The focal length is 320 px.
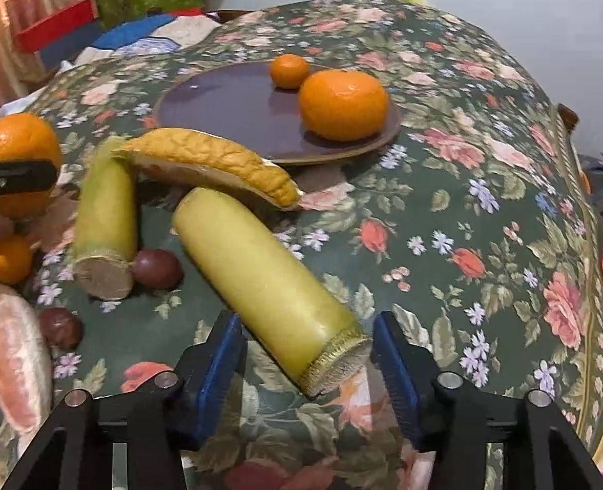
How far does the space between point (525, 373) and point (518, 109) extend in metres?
0.363

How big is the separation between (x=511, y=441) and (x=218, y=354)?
86mm

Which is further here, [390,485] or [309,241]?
[309,241]

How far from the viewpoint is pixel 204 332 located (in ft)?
0.439

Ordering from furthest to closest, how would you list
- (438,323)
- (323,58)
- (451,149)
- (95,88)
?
(323,58) → (95,88) → (451,149) → (438,323)

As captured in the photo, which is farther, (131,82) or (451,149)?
(131,82)

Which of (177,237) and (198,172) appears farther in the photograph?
(177,237)

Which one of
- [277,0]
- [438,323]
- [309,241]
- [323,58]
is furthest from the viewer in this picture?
[277,0]

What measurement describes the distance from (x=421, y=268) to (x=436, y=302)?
0.021 meters

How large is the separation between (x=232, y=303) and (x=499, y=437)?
10.9cm

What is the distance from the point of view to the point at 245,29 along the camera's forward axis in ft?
1.523

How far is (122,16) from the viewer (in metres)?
1.050

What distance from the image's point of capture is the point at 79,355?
0.118 meters

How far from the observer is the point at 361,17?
0.427m

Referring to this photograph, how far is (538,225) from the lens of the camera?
0.193 meters

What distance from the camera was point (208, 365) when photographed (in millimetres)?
83

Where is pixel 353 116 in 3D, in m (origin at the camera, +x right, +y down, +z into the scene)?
(0.033, -0.081, 0.187)

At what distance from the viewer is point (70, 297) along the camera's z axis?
0.445ft

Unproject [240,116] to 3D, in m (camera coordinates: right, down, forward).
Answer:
(-0.049, -0.102, 0.235)

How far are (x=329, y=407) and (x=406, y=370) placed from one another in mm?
52

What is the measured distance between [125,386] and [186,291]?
0.179 ft

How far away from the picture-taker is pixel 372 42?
383mm

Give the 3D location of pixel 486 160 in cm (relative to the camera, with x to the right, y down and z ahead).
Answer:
(15.2, -6.9, 22.2)
